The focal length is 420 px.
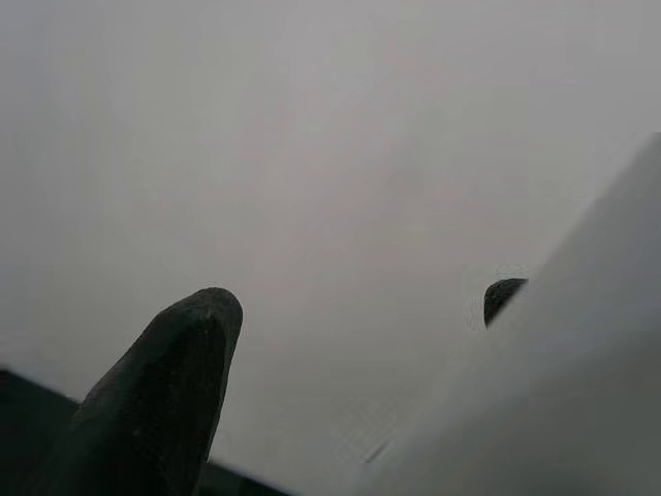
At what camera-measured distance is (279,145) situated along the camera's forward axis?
0.881 feet

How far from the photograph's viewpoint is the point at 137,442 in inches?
2.43

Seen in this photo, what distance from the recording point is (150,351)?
0.236ft

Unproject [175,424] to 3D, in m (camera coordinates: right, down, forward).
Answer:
(-0.026, 0.028, 0.069)

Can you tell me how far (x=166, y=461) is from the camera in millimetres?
66

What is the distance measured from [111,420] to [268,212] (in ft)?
0.74

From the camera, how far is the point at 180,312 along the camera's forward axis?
0.275 feet

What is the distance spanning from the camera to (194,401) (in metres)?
0.07

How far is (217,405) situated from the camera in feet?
0.29

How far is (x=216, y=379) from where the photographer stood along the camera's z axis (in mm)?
84

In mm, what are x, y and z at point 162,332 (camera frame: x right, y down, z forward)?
(-31, 15, 77)

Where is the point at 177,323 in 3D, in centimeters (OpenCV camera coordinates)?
(-2.9, 1.4, 7.9)

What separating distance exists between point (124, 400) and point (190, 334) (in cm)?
1.6

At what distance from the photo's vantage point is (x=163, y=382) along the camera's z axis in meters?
0.07
